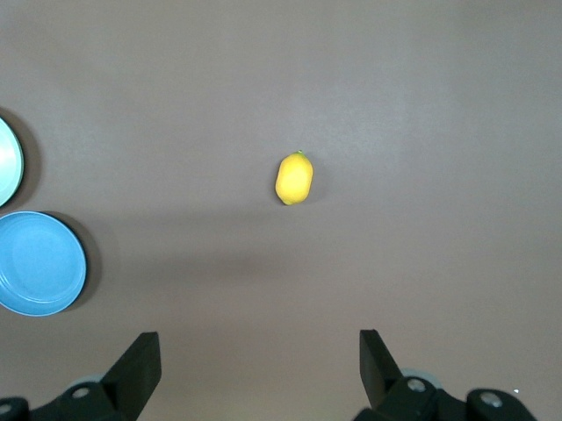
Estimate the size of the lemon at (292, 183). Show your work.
True size ~ 9.2 cm
Edges: (288, 205), (300, 151)
Size in pixels = sqrt((300 - 288)**2 + (205 - 151)**2) = 55 px
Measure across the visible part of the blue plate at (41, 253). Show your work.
True size ~ 19.6 cm
Edges: (43, 213), (43, 315)
Size in pixels = 315 - 213 = 102 px
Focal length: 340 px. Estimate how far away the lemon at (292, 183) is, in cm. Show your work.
Distance from the camera = focal length * true size / size in pixels = 340 * 9.2 / 55 = 56.9 cm
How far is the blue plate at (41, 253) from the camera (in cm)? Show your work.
Distance from the camera = focal length * true size / size in pixels = 340 * 19.6 / 102 = 65.3 cm
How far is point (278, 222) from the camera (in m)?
0.62
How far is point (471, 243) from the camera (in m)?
0.61
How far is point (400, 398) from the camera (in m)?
0.10
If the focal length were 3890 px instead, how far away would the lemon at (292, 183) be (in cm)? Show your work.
Distance from the camera = focal length * true size / size in pixels = 3890 * 9.2 / 55 = 650.7 cm
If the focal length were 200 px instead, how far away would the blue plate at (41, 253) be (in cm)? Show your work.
Distance from the camera = focal length * true size / size in pixels = 200 * 19.6 / 102 = 38.4 cm
